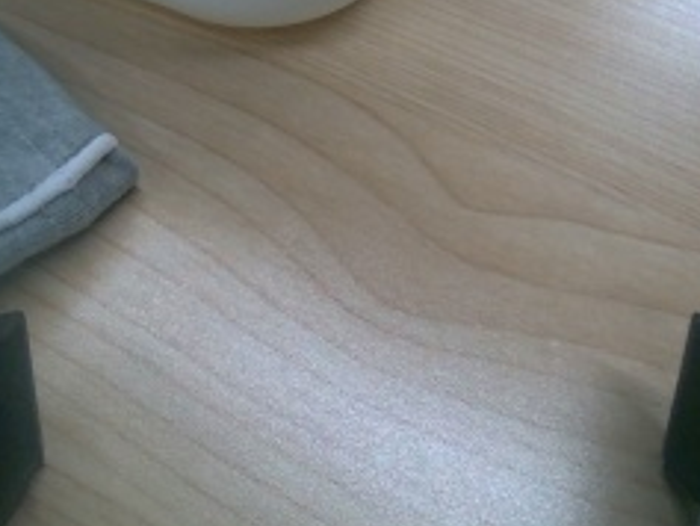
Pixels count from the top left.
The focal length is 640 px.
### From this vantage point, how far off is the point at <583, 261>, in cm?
11.5 cm or so.

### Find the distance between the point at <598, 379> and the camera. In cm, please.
Around 10.4 cm.

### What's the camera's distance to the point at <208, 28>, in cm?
Estimated at 13.7 cm.

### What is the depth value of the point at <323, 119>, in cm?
12.6 cm or so.

